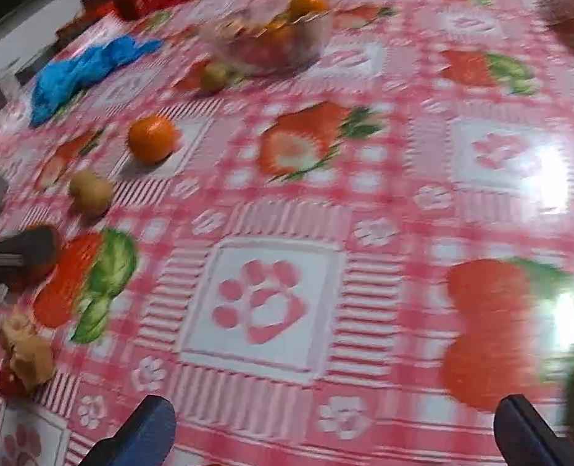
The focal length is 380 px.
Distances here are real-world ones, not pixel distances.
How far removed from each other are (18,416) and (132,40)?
1.708 ft

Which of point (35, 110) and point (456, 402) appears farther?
point (35, 110)

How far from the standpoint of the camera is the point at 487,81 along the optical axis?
26.3 cm

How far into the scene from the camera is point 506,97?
24.6 cm

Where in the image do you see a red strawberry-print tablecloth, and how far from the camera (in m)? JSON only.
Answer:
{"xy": [405, 216], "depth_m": 0.193}

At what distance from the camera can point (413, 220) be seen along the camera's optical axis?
0.19m

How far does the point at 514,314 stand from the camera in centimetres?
14.5

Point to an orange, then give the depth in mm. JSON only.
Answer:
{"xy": [152, 138], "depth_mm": 258}

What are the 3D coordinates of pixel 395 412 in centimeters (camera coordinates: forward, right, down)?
(13.3, 4.2, 7.1)

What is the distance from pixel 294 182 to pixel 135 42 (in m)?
0.46

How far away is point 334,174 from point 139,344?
0.14 m

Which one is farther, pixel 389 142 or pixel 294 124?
pixel 294 124

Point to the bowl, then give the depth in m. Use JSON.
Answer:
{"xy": [275, 34], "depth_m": 0.280}

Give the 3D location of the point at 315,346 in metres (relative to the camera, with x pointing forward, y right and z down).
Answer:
(0.159, 0.012, 0.049)

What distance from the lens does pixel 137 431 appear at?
0.276 ft

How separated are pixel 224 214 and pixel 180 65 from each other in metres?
0.27

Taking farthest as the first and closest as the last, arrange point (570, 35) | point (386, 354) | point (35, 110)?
point (35, 110) > point (570, 35) > point (386, 354)

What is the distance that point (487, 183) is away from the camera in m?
0.20

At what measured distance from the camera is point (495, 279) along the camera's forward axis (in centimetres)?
15.8

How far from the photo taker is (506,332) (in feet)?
0.46
